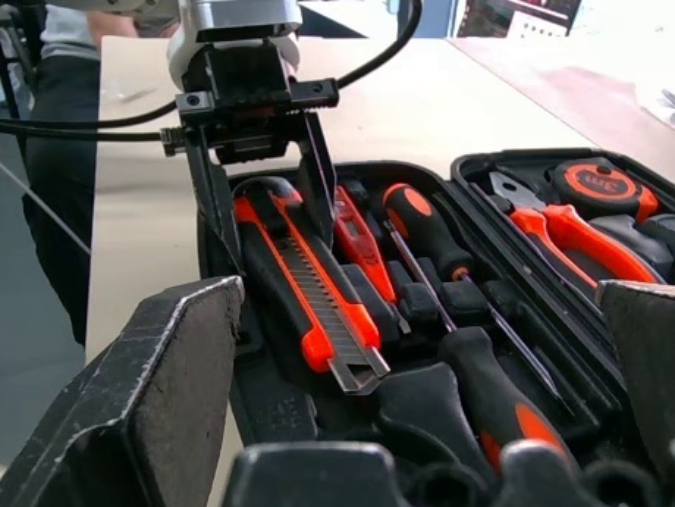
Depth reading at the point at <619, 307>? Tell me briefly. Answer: The depth is 9.4 cm.
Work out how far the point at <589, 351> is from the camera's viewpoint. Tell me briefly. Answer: The point at <589, 351> sits about 22.1 cm away.
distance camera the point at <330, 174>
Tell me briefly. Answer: About 28.0 cm.
